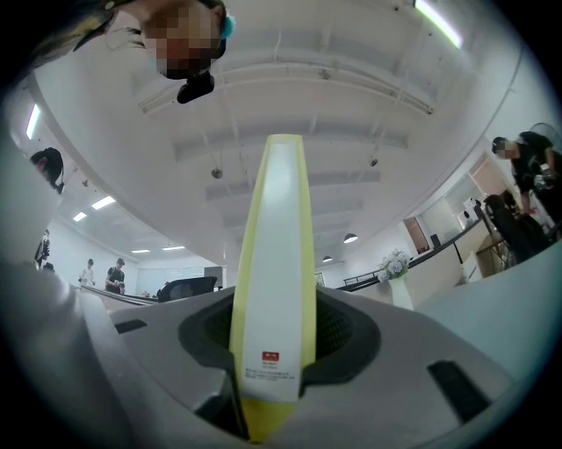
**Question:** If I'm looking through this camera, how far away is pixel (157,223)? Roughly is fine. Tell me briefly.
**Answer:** Pixel (157,223) is at a depth of 2.0 m.

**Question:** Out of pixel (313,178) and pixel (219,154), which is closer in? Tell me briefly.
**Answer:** Of the two, pixel (313,178) and pixel (219,154), the one nearest the camera is pixel (219,154).

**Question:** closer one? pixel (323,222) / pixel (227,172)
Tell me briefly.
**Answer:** Depth-wise, of pixel (323,222) and pixel (227,172), the nearer is pixel (227,172).

